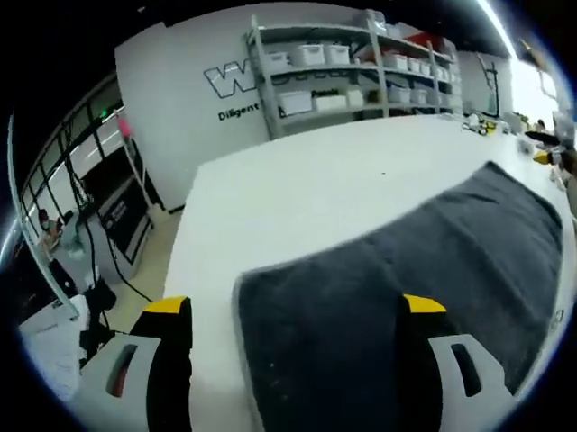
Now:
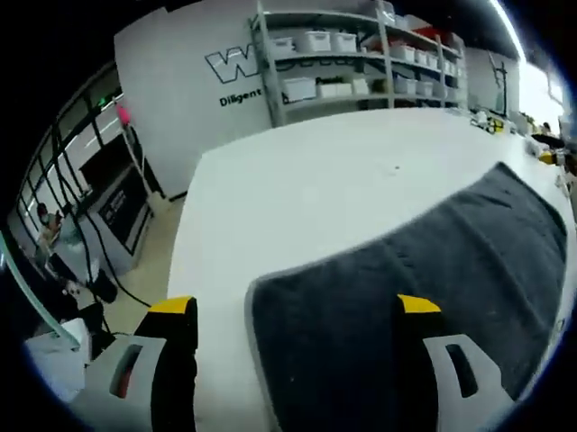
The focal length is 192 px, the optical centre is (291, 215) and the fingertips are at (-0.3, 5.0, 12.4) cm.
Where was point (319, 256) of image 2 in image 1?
[304, 252]
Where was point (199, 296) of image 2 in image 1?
[192, 296]
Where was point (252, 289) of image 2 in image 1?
[238, 283]
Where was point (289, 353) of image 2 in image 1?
[276, 346]
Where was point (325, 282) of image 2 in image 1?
[308, 275]
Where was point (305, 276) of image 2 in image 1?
[290, 271]
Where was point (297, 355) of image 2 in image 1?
[283, 348]
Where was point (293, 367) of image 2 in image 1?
[280, 361]
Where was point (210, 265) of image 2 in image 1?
[205, 265]
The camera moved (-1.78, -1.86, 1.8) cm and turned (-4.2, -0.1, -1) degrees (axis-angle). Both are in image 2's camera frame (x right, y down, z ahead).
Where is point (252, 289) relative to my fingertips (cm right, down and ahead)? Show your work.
Match in image 1: (238, 283)
Lens distortion: small
Without the rotation = (238, 283) rotated by (4.2, 0.1, 1) degrees = (239, 267)
Disparity in y = 267 - 289 = -22 px
Pixels from centre = 267 - 215 = 52 px
Depth = (focal length * move down - pixels from centre * move ahead) / disparity = (192 * (-1.86) - 52 * 1.8) / (-22) = (-357.12 - 93.6) / (-22) = -450.72 / (-22) = 20.5 cm
Right of the camera: about -4.6 cm
Down from the camera: about 8.6 cm
Offset = (right, down, depth) - fingertips = (-4.6, 8.6, 20.5) - (-0.3, 5.0, 12.4) = (-4.3, 3.6, 8.1) cm
Between the fingers? no
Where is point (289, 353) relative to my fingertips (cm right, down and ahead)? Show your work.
Match in image 1: (276, 346)
Lens distortion: too large to triangulate
Depth: about 14.8 cm
Right of the camera: about -0.2 cm
Down from the camera: about 13.2 cm
Offset = (right, down, depth) - fingertips = (-0.2, 13.2, 14.8) - (-0.3, 5.0, 12.4) = (0.1, 8.2, 2.4) cm
Between the fingers? no
